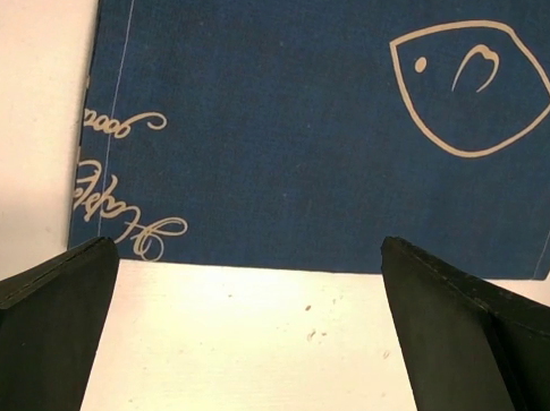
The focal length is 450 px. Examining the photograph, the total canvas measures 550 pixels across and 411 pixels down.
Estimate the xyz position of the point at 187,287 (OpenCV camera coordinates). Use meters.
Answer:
(-0.063, 0.059, 0.319)

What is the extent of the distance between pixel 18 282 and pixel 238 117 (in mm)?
209

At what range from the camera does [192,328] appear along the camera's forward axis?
330 millimetres

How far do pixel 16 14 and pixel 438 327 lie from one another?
0.254m

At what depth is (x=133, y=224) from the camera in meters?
0.287

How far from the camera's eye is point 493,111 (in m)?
0.375

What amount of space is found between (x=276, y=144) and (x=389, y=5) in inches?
5.00

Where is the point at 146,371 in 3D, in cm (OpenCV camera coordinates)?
(-9.5, 12.3, 32.7)

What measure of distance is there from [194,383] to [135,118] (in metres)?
0.209

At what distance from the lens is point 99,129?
0.261m

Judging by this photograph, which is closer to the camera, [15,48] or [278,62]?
[15,48]

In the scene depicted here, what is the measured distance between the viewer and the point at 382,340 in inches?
16.13

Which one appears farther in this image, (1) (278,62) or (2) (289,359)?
(2) (289,359)

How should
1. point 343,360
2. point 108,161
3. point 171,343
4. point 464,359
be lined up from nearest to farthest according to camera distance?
point 464,359 < point 108,161 < point 171,343 < point 343,360

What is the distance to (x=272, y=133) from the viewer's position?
0.305 m

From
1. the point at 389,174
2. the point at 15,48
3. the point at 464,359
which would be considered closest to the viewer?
the point at 464,359

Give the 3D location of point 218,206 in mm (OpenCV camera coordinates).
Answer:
(-39, 1, 306)

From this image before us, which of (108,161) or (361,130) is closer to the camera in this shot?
(108,161)

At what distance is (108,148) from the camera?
0.267 metres

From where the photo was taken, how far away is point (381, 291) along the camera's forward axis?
39.1 centimetres

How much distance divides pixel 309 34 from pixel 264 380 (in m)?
0.274

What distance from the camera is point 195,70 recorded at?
274 millimetres

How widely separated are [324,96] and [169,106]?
0.358ft
